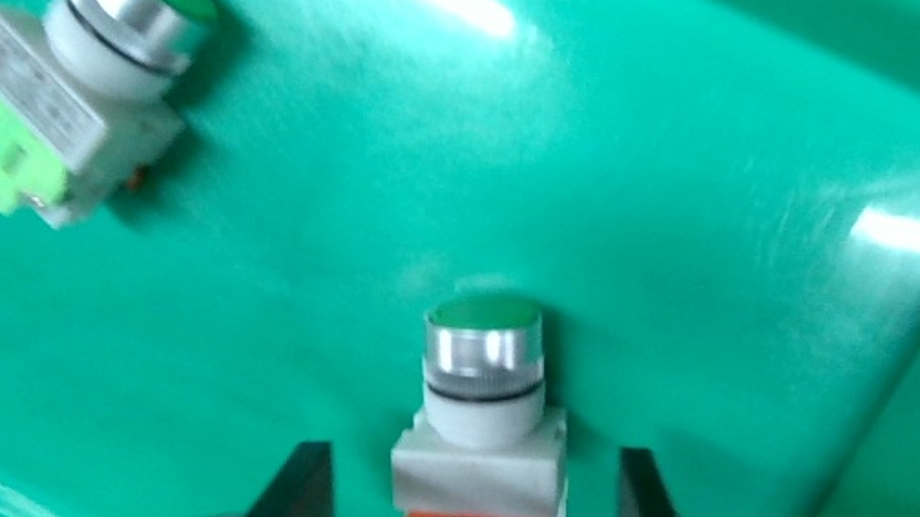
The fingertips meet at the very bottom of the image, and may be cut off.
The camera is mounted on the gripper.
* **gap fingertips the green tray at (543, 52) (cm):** 10.6
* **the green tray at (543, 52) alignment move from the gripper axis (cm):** right 1.6 / up 10.5
